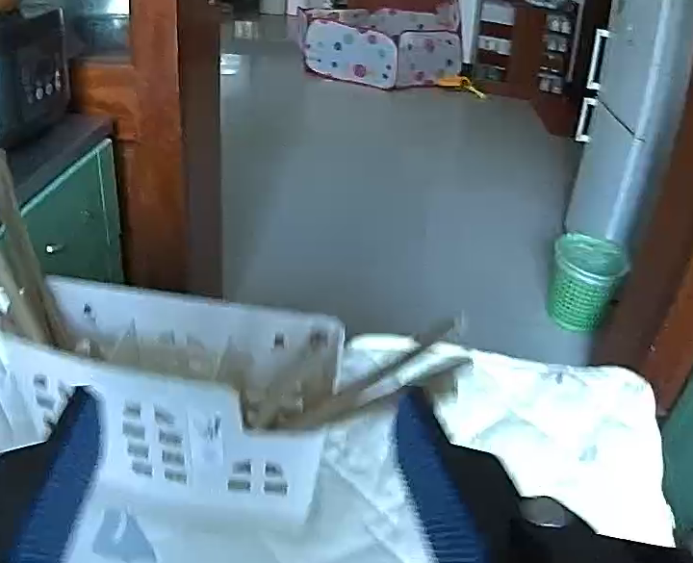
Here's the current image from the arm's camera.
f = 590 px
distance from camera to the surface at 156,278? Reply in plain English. The surface at 156,278 sits about 1.28 m away.
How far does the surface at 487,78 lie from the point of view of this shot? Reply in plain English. That's 4.10 m.
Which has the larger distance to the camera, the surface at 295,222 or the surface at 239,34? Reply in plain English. The surface at 239,34 is deeper.
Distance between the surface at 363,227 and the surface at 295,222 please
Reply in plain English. Approximately 0.27 m.
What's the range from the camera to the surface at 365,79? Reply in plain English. About 3.86 m.
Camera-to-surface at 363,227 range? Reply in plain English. It's roughly 2.33 m from the lens.
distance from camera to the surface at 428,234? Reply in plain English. Looks like 2.35 m.
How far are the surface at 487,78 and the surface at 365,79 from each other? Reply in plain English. My estimate is 0.96 m.
